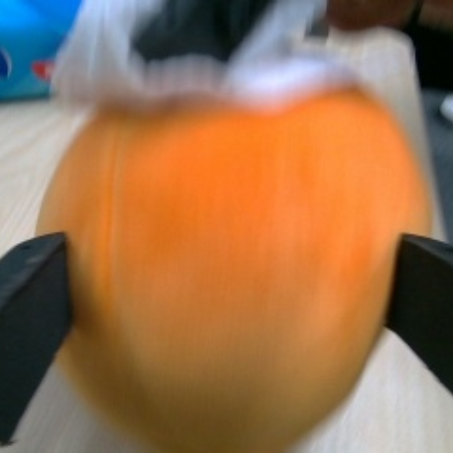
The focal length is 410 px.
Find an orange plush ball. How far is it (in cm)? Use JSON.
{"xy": [234, 210], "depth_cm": 7.8}
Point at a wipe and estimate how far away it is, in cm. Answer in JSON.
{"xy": [270, 74], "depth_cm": 9.3}
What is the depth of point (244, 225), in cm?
7.8
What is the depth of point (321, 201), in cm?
8.2
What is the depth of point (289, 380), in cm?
7.5
